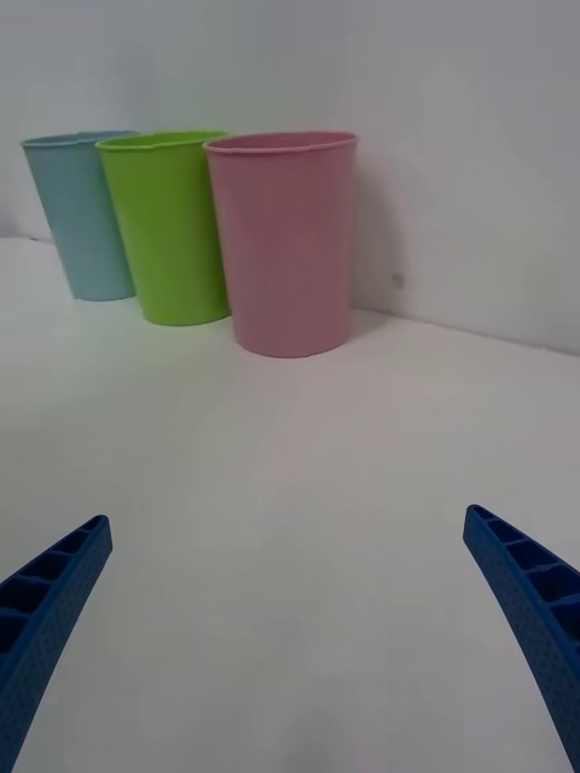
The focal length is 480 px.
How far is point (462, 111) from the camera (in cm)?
47.3
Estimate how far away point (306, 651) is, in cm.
26.4
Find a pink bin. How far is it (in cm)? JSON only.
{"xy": [284, 224], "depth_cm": 46.0}
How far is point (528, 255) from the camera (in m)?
0.502
